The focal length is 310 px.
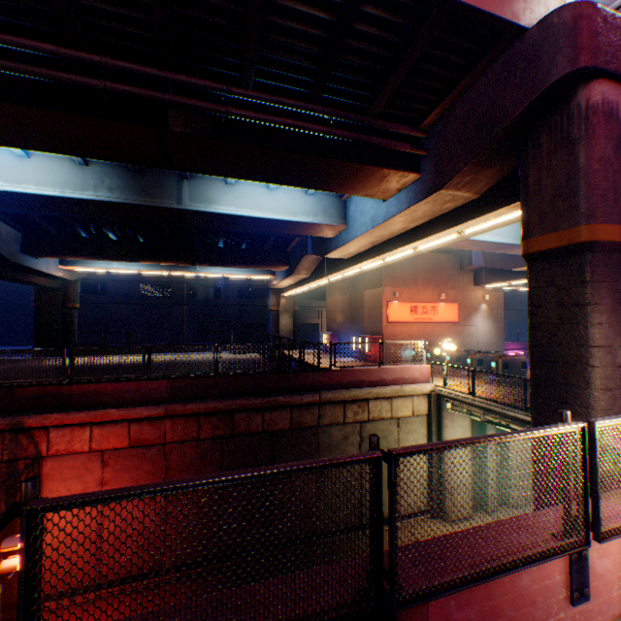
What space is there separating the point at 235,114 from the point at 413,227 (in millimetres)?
7659

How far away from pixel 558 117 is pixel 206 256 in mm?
21429

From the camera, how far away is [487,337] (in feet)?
88.9

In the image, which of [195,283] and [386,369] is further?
[195,283]

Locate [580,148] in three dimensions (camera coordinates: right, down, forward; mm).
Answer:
(5195, -3106, 5969)

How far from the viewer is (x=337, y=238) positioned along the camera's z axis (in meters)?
15.8

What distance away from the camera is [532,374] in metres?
6.90

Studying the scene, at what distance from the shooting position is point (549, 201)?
21.2ft

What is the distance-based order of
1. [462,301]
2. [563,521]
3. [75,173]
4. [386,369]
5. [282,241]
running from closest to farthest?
[563,521] < [75,173] < [386,369] < [282,241] < [462,301]

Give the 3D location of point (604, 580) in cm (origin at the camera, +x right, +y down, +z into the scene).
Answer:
(316, 291, 334)

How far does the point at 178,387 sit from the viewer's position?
12.0 m

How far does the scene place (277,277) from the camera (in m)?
29.3

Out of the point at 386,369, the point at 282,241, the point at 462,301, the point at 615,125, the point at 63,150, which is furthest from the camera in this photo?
the point at 462,301

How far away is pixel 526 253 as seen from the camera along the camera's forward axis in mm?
6930

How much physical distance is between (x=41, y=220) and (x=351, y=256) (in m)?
18.7

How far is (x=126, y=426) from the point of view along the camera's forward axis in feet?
36.7

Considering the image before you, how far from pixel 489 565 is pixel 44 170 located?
1571 cm

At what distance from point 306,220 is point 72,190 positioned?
354 inches

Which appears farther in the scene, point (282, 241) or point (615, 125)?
point (282, 241)

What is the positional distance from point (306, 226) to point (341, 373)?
706 centimetres

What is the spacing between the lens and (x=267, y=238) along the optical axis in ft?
75.7

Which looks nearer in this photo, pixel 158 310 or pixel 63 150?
pixel 63 150

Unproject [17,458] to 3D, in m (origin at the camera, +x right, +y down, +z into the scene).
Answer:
(-9.61, 4.86, 10.20)
